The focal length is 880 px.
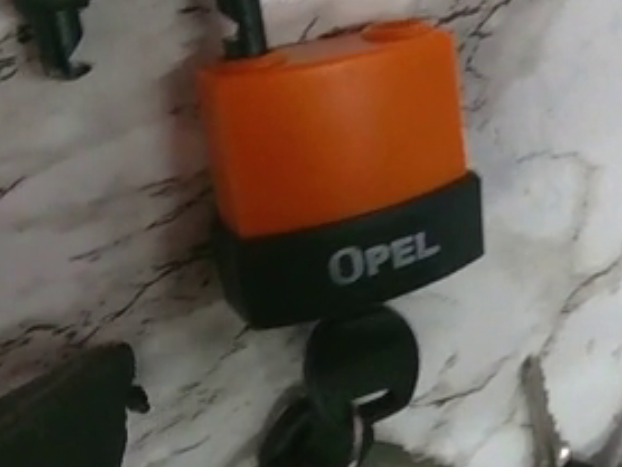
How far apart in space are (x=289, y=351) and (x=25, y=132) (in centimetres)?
6.4

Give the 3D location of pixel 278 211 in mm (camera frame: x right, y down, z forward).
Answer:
(-5, -3, 136)

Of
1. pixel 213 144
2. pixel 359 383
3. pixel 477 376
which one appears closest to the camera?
pixel 213 144

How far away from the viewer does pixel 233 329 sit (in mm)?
164

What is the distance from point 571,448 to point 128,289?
0.128m

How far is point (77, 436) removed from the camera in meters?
0.130

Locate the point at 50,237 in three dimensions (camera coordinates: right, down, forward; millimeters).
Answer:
(-41, 1, 144)

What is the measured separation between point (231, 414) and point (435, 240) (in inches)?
2.17

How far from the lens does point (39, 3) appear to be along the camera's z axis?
124 mm

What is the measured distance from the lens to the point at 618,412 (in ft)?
0.735

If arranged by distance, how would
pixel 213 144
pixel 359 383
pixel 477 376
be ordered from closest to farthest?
pixel 213 144
pixel 359 383
pixel 477 376

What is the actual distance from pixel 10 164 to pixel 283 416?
0.233 ft

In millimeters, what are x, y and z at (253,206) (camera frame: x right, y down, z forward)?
(-8, -4, 136)

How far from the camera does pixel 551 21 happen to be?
0.170m

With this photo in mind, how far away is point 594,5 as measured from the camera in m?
0.173

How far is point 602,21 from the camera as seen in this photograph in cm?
17.6

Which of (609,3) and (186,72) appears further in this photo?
(609,3)

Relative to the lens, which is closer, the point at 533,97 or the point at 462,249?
the point at 462,249

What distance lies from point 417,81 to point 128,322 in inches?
2.52

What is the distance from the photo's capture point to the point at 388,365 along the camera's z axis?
160mm

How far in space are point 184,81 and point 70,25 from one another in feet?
0.072

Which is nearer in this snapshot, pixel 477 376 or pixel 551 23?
pixel 551 23

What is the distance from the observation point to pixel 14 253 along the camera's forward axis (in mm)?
142
